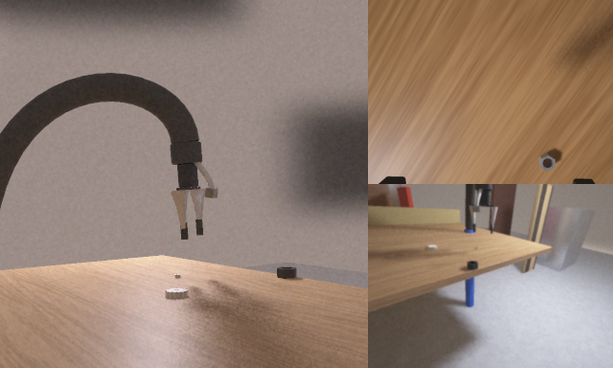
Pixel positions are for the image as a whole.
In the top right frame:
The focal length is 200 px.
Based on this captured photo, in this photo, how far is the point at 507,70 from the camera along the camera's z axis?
0.178 metres

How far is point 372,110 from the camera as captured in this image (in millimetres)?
199

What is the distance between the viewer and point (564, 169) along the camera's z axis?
178 millimetres

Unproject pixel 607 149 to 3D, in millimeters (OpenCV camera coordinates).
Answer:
(106, 52, 171)

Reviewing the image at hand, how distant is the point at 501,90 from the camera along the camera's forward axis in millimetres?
180

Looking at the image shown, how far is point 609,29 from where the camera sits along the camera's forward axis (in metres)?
0.163

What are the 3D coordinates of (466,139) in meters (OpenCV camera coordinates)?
(-0.022, 0.044, 0.189)

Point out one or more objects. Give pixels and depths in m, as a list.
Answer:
- nut (547, 166): 0.176 m

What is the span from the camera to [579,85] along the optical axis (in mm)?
170

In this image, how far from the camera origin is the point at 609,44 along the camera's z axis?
163mm

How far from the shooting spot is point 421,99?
0.191 meters
